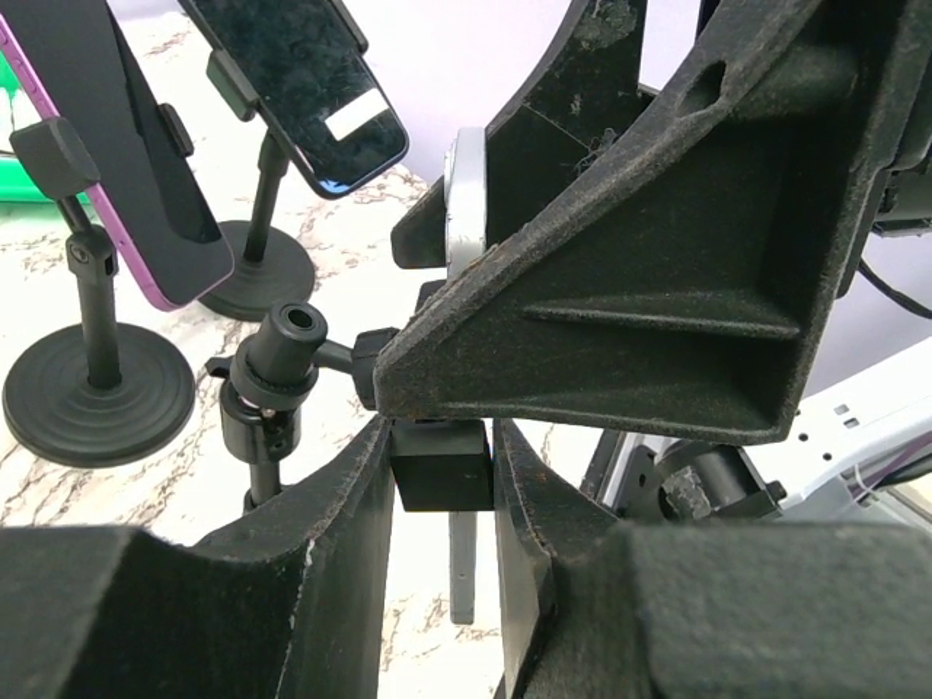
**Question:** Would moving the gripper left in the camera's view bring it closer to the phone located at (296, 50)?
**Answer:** yes

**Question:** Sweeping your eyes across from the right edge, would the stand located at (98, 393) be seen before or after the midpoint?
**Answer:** after

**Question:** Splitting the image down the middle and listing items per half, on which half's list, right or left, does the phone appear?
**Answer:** left

